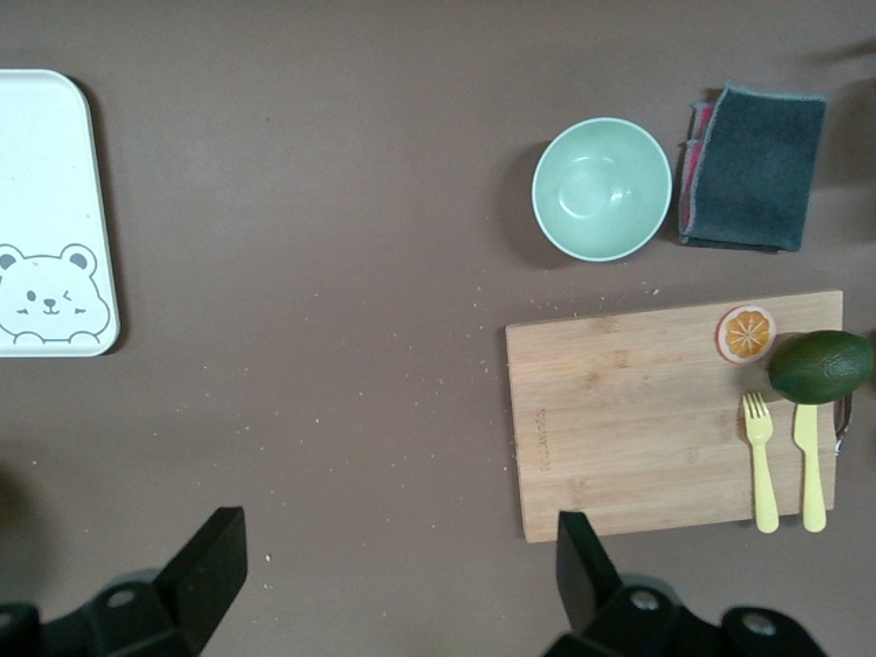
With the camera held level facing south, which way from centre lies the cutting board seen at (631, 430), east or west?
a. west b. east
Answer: a
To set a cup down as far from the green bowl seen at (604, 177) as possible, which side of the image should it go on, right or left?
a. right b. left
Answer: b
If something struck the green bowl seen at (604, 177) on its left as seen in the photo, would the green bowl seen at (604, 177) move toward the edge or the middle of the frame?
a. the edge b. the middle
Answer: a
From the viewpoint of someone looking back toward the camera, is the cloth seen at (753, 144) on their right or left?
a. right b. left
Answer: b
